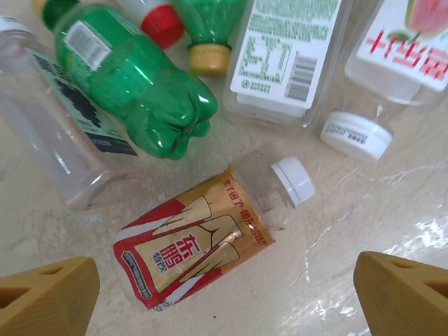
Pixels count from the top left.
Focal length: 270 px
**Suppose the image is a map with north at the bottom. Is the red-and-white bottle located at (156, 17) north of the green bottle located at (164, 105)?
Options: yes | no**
no

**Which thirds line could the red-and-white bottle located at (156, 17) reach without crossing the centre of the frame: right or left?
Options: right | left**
left

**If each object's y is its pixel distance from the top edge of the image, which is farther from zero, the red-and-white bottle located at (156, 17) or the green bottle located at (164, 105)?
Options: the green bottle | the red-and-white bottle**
the green bottle

